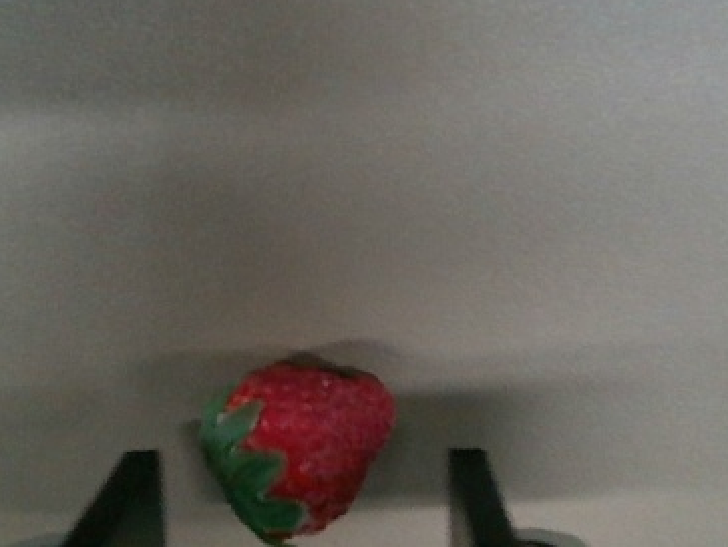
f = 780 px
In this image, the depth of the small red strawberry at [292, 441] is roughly 14.1 cm.
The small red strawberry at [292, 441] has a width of 3.5 cm.
